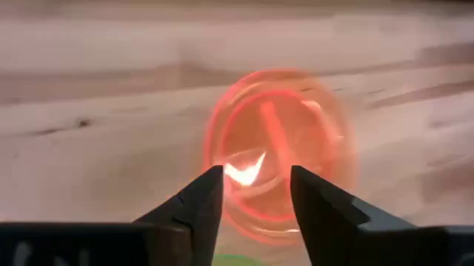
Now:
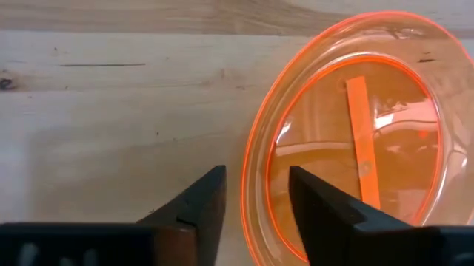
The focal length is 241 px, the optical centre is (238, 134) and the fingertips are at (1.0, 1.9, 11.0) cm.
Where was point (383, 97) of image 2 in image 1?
[285, 112]
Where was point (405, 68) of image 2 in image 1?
[294, 95]
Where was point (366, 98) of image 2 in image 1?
[275, 114]
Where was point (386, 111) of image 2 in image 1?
[289, 120]
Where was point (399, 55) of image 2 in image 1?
[289, 89]
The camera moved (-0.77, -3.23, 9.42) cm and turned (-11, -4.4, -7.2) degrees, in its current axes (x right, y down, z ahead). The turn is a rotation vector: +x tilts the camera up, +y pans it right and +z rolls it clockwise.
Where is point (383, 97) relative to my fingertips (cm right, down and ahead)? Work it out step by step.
Match in image 1: (285, 112)
Lens distortion: small
Without the rotation = (285, 112) rotated by (11, 4.4, 7.2) degrees = (312, 71)
Parallax in x = 312 - 383 = -71 px
Pixels from centre = 312 - 238 = 74 px
Depth = (focal length × move right - pixels from centre × move ahead) / parallax = (241 × (-0.77) - 74 × 9.42) / (-71) = (-185.57 - 697.08) / (-71) = -882.65 / (-71) = 12.4 cm
Right of the camera = (x - centre x) × depth / focal length = (383 - 238) × 12.4 / 241 = 7.5 cm
Down from the camera = (y - centre y) × depth / focal length = (97 - 134) × 12.4 / 241 = -1.9 cm
Offset = (right, down, depth) - fingertips = (7.5, -1.9, 12.4) - (1.0, 1.9, 11.0) = (6.5, -3.8, 1.4) cm
If I closed now, would that point be between the fingertips? no
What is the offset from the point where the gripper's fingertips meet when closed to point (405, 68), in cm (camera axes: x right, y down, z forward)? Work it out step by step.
Match in image 1: (294, 95)
Lens distortion: small
Without the rotation = (294, 95) rotated by (11, 4.4, 7.2) degrees = (325, 53)
Parallax in x = 325 - 405 = -80 px
Pixels from centre = 325 - 238 = 87 px
Depth = (focal length × move right - pixels from centre × move ahead) / parallax = (241 × (-0.77) - 87 × 9.42) / (-80) = (-185.57 - 819.54) / (-80) = -1005.11 / (-80) = 12.6 cm
Right of the camera ≈ 8.9 cm
Down from the camera ≈ -3.5 cm
Offset = (right, down, depth) - fingertips = (8.9, -3.5, 12.6) - (1.0, 1.9, 11.0) = (7.9, -5.4, 1.6) cm
If I closed now, would that point be between the fingertips? no
